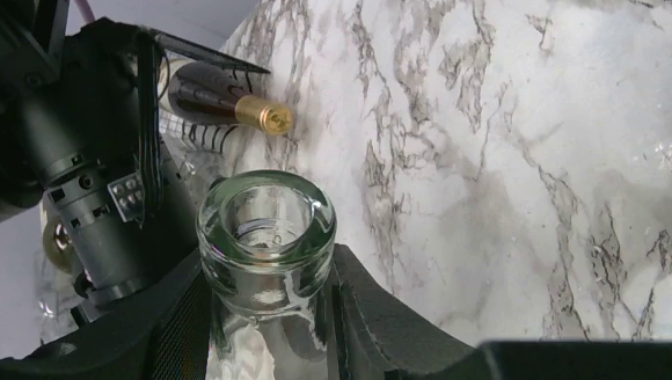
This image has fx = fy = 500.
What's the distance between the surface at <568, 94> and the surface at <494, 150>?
4.9 cm.
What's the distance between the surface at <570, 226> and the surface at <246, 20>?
52.6 cm.
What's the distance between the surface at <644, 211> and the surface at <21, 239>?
73.9 cm.
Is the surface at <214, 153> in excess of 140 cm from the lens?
Nope.
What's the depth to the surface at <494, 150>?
30.5 cm.
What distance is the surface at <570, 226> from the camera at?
25.9 cm.
